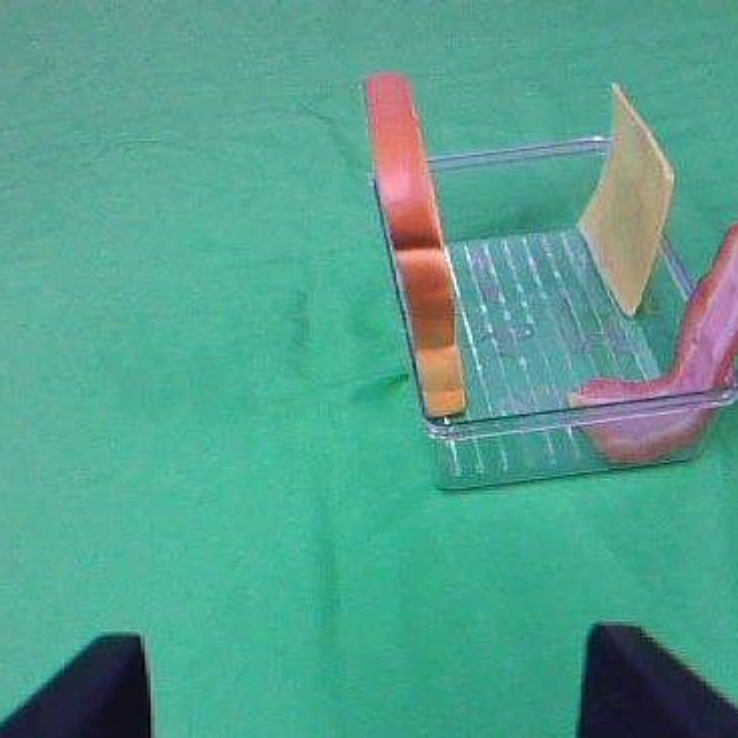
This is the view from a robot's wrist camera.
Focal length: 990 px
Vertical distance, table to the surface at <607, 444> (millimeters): 22
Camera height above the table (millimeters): 355
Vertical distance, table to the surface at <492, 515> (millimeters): 0
